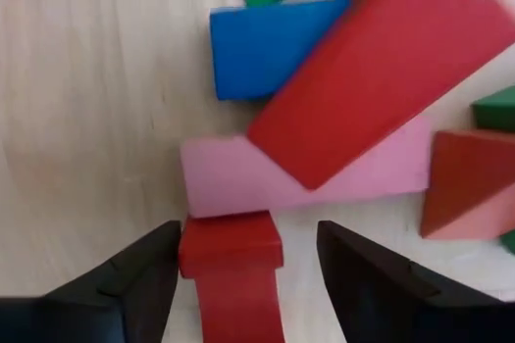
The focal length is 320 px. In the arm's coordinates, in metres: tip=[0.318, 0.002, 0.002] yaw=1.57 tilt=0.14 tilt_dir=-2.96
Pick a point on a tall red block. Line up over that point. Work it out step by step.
Tall red block: at (406, 47)
Going straight down, the gripper lands at: (249, 231)
Gap right in the image ≈ 0.033 m
Gap up in the image ≈ 0.056 m
Image right, in the arm's axes = (cos(yaw), sin(yaw)) = (cos(1.57), sin(1.57)) = (0.001, 1.000)
Image up, in the arm's axes = (-sin(yaw), cos(yaw)) = (-1.000, 0.001)
Move = gap right · image right + gap up · image up = 0.033 · (0.001, 1.000) + 0.056 · (-1.000, 0.001) = (-0.056, 0.033) m
Target = tip + move = (0.318, 0.002) + (-0.056, 0.033) = (0.262, 0.035) m
Distance to move = √((-0.056)² + 0.033²) = 0.065 m
Lined up to begin with (within 0.02 m)? 0.065 ≥ 0.02, so no
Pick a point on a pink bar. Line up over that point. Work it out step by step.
Pink bar: at (235, 181)
Going straight down, the gripper lands at: (249, 231)
Gap right in the image ≈ -0.005 m
Gap up in the image ≈ 0.020 m
Image right, in the arm's axes = (cos(yaw), sin(yaw)) = (cos(1.57), sin(1.57)) = (0.001, 1.000)
Image up, in the arm's axes = (-sin(yaw), cos(yaw)) = (-1.000, 0.001)
Move = gap right · image right + gap up · image up = -0.005 · (0.001, 1.000) + 0.020 · (-1.000, 0.001) = (-0.020, -0.005) m
Target = tip + move = (0.318, 0.002) + (-0.020, -0.005) = (0.298, -0.003) m
Distance to move = √((-0.020)² + (-0.005)²) = 0.021 m
Lined up to begin with (within 0.02 m)? 0.021 ≥ 0.02, so no
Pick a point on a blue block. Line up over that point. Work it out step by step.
Blue block: at (267, 35)
Going straight down, the gripper lands at: (249, 231)
Gap right in the image ≈ 0.002 m
Gap up in the image ≈ 0.062 m
Image right, in the arm's axes = (cos(yaw), sin(yaw)) = (cos(1.57), sin(1.57)) = (0.001, 1.000)
Image up, in the arm's axes = (-sin(yaw), cos(yaw)) = (-1.000, 0.001)
Move = gap right · image right + gap up · image up = 0.002 · (0.001, 1.000) + 0.062 · (-1.000, 0.001) = (-0.062, 0.002) m
Target = tip + move = (0.318, 0.002) + (-0.062, 0.002) = (0.256, 0.004) m
Distance to move = √((-0.062)² + 0.002²) = 0.062 m
Lined up to begin with (within 0.02 m)? 0.062 ≥ 0.02, so no
